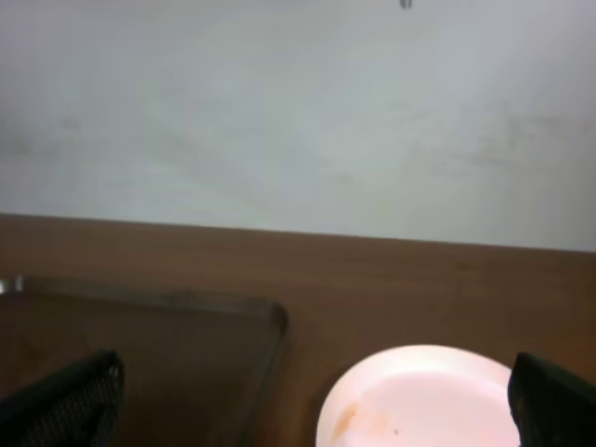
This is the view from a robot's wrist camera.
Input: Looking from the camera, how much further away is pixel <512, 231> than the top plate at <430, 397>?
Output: about 25.3 cm
